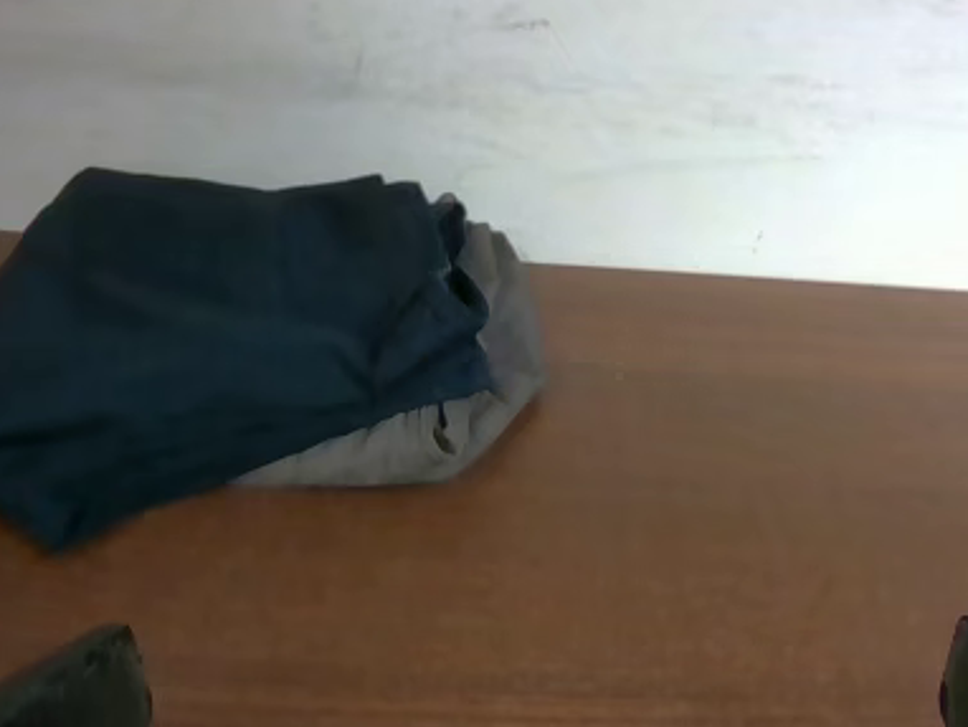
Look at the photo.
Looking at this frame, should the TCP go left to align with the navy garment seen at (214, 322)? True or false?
True.
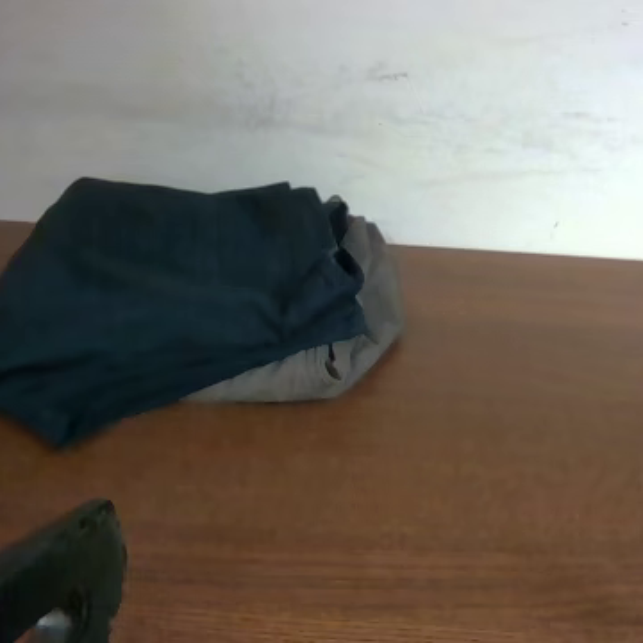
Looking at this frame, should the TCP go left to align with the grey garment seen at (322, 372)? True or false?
True.
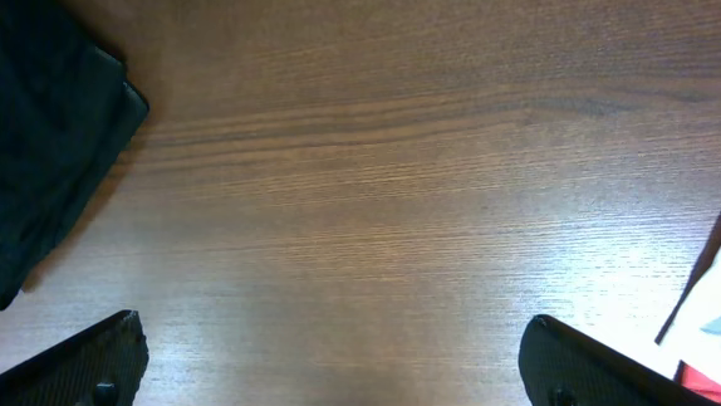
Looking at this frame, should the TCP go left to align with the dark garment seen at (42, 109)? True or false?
True.
